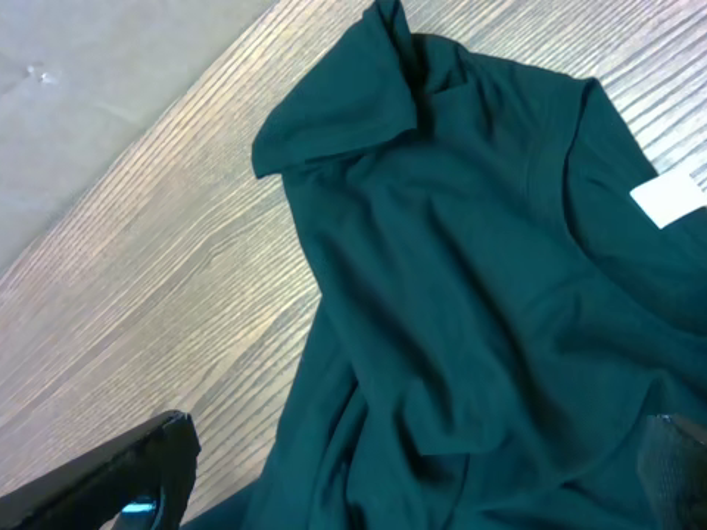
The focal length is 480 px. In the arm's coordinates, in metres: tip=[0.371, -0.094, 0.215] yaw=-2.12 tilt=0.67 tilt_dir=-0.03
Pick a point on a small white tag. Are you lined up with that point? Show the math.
Small white tag: pixel (667, 199)
Going straight down, the gripper lands at: (548, 365)
Gap right in the image: about 0.074 m
Gap up in the image: about 0.100 m
Image right, in the arm's axes = (cos(yaw), sin(yaw)) = (cos(-2.12), sin(-2.12)) = (-0.522, -0.853)
Image up, in the arm's axes = (-sin(yaw), cos(yaw)) = (0.853, -0.522)
Move = gap right * image right + gap up * image up = 0.074 * (-0.522, -0.853) + 0.100 * (0.853, -0.522) = (0.047, -0.115) m
Target = tip + move = (0.371, -0.094) + (0.047, -0.115) = (0.418, -0.209) m
Distance to move = sqrt(0.047^2 + (-0.115)^2) = 0.124 m
Lined up (within 0.02 m)? 0.124 >= 0.02, so no
